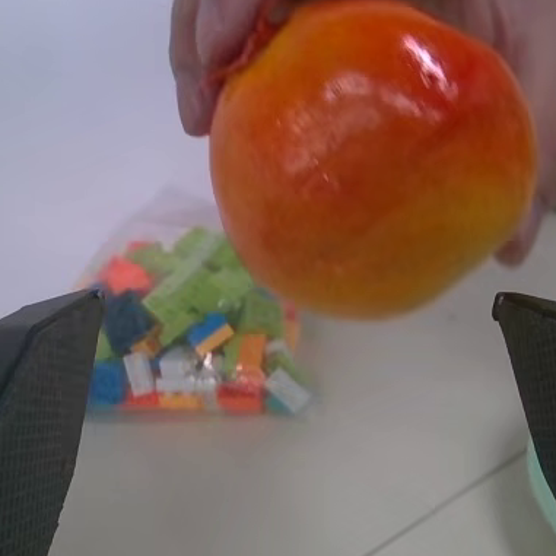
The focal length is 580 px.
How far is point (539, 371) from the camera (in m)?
0.090
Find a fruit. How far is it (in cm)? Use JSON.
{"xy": [372, 156], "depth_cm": 10.0}
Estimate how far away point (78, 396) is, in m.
0.088
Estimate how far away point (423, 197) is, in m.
0.101
